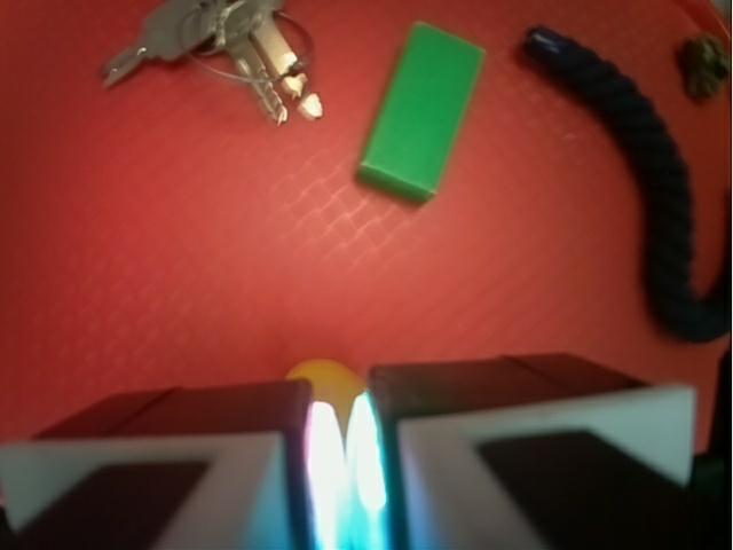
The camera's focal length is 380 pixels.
- pixel (174,219) depth estimate: 5.6 in
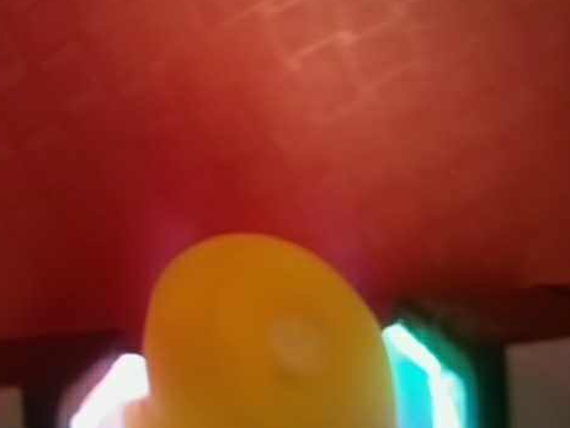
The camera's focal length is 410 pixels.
- pixel (188,204) depth estimate: 2.9 in
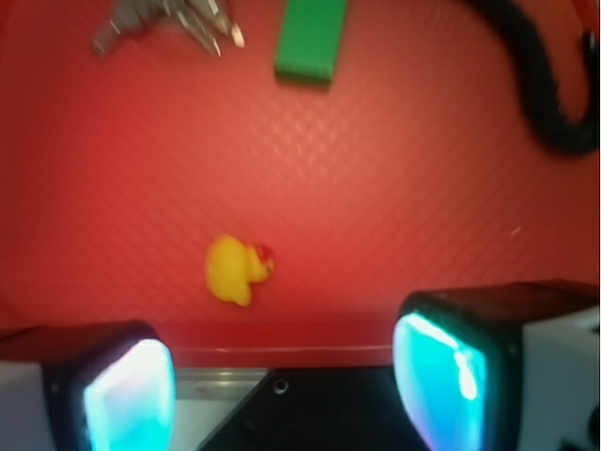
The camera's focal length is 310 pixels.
- pixel (544,36) depth estimate: 6.3 in
